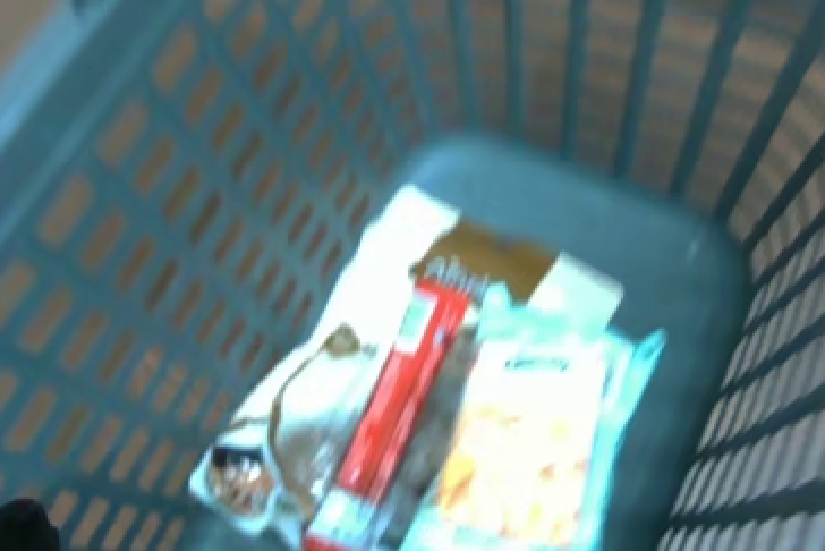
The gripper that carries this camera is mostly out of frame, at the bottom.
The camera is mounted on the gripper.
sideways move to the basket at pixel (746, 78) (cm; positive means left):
-14.4
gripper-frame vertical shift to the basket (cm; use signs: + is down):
-0.7
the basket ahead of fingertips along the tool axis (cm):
27.6
